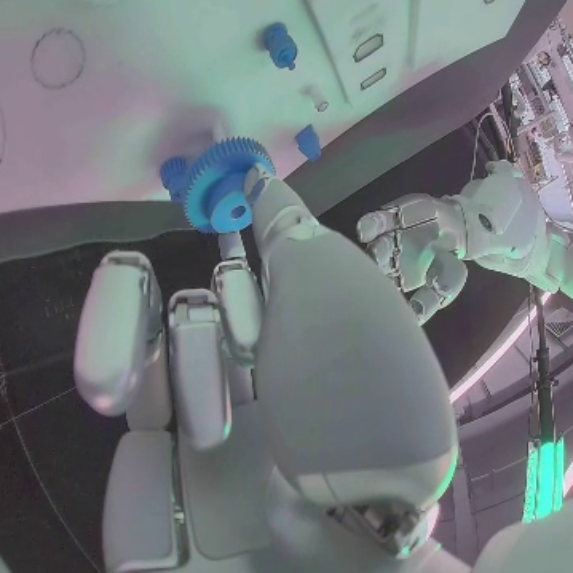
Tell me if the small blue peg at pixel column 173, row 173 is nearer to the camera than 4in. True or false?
False
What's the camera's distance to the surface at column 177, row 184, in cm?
It's about 13.6cm away.
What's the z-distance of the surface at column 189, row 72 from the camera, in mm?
About 82mm from the camera.
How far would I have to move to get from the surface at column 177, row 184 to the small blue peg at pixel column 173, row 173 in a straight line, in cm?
They're about 0.7cm apart.
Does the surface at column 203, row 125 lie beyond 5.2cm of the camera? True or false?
True
